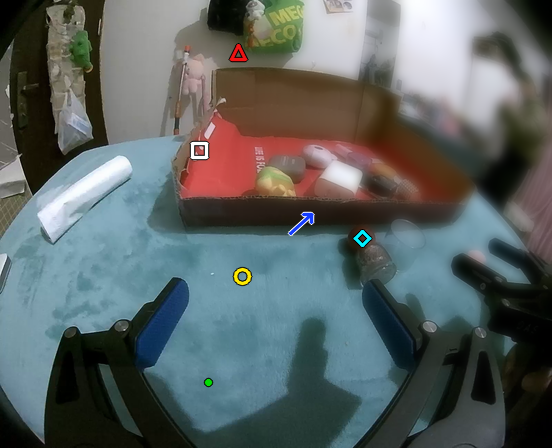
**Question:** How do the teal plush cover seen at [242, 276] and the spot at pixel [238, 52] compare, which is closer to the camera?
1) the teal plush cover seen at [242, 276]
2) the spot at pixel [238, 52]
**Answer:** 1

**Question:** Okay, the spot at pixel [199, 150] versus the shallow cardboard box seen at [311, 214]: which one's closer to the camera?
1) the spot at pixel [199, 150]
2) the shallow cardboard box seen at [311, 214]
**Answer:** 2

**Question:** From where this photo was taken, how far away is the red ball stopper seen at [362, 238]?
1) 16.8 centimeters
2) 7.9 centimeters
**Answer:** 1

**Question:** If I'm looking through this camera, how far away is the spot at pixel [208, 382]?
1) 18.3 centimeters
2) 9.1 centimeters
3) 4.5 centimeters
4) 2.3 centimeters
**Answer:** 2

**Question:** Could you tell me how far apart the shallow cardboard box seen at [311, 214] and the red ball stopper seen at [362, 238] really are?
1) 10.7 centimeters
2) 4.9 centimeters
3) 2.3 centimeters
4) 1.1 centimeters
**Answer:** 2

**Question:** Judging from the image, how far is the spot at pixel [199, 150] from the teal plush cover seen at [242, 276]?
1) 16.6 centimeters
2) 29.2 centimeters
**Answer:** 1

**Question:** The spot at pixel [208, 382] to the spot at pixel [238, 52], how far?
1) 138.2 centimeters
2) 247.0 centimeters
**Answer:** 1

